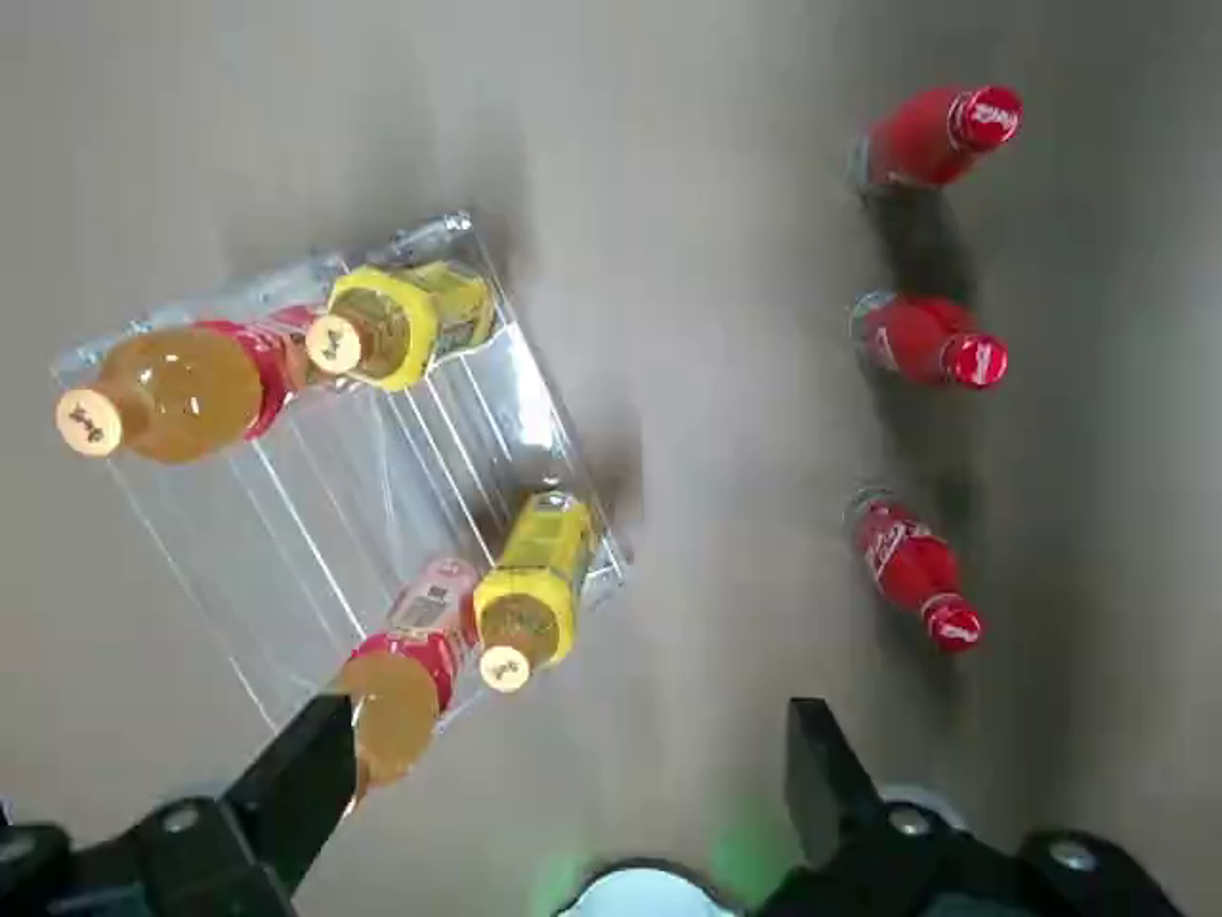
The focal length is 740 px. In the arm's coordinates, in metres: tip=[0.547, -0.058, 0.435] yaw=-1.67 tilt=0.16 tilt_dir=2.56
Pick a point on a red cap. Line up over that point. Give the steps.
Red cap: pixel (986, 115)
Spot straight below the gripper: (654, 387)
Gap right in the picture ≈ 0.161 m
Gap up in the picture ≈ 0.159 m
Picture right, in the arm's axes = (cos(yaw), sin(yaw)) = (cos(-1.67), sin(-1.67)) = (-0.099, -0.995)
Picture up, in the arm's axes = (-sin(yaw), cos(yaw)) = (0.995, -0.099)
Move = gap right × picture right + gap up × picture up = 0.161 × (-0.099, -0.995) + 0.159 × (0.995, -0.099) = (0.142, -0.176) m
New position = tip + move = (0.547, -0.058) + (0.142, -0.176) = (0.689, -0.234) m
Distance to move = √(0.142² + (-0.176)²) = 0.226 m
Lined up to begin with (within 0.02 m)? 0.226 ≥ 0.02, so no
